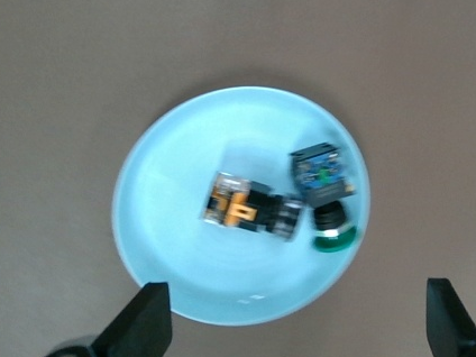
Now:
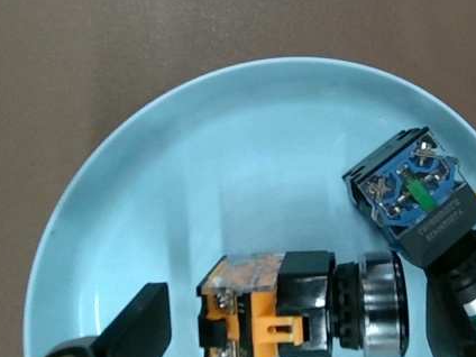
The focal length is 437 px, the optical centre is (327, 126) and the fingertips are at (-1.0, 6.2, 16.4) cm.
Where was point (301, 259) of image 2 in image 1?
[258, 185]
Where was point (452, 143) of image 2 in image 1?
[347, 157]
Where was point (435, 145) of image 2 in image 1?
[339, 156]
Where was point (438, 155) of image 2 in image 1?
[338, 161]
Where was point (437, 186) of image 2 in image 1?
[332, 175]
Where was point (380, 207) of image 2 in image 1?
[302, 175]
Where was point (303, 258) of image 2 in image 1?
[259, 185]
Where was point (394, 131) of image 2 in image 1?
[322, 141]
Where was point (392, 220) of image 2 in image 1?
[305, 183]
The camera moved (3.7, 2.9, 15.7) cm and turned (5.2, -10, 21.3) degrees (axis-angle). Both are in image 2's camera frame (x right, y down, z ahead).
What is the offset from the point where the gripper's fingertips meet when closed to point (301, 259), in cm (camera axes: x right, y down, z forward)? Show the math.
In image 1: (258, 185)
Lens distortion: small
With the camera's turn undone = (258, 185) rotated by (-5.2, 10, -21.3) degrees = (366, 232)
Disparity in x = 366 - 301 = 65 px
Pixels from centre = 366 - 327 = 39 px
Depth = (focal length × move right - pixels from centre × move ahead) / disparity = (437 × 3.7 - 39 × 15.7) / 65 = (1616.9 - 612.3) / 65 = 1004.6 / 65 = 15.5 cm
Right of the camera = (x - centre x) × depth / focal length = (301 - 327) × 15.5 / 437 = -0.9 cm
Down from the camera = (y - centre y) × depth / focal length = (259 - 126) × 15.5 / 437 = 4.7 cm
From the fingertips = (right, down, depth) - fingertips = (-0.9, 4.7, 15.5) - (-1.0, 6.2, 16.4) = (0.1, -1.5, -0.9) cm
Is that point where the fingertips would close? maybe
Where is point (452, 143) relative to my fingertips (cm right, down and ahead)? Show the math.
In image 1: (347, 157)
Lens distortion: small
With the camera's turn undone = (347, 157) rotated by (-5.2, 10, -21.3) degrees = (442, 174)
Disparity in y = 174 - 143 = 31 px
Pixels from centre = 174 - 126 = 48 px
Depth = (focal length × move down - pixels from centre × move ahead) / disparity = (437 × 2.9 - 48 × 15.7) / 31 = (1267.3 - 753.6) / 31 = 513.7 / 31 = 16.6 cm
Right of the camera = (x - centre x) × depth / focal length = (452 - 327) × 16.6 / 437 = 4.7 cm
Down from the camera = (y - centre y) × depth / focal length = (143 - 126) × 16.6 / 437 = 0.6 cm
From the fingertips = (right, down, depth) - fingertips = (4.7, 0.6, 16.6) - (-1.0, 6.2, 16.4) = (5.7, -5.6, 0.2) cm
Is that point where the fingertips would close? no
